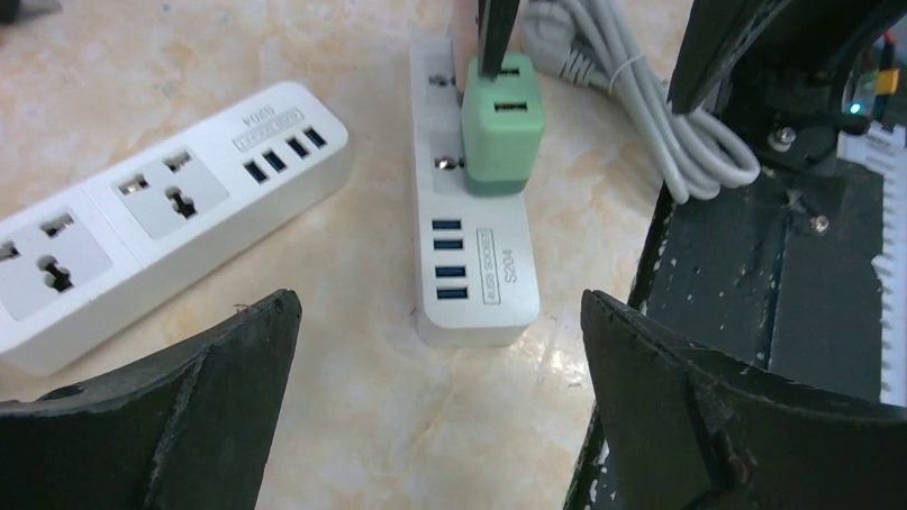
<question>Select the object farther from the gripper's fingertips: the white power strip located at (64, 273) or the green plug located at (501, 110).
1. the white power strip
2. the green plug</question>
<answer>1. the white power strip</answer>
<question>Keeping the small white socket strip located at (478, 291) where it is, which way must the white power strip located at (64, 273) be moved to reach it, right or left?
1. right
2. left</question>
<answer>1. right</answer>
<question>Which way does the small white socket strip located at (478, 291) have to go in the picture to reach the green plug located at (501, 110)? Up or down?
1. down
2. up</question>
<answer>2. up</answer>
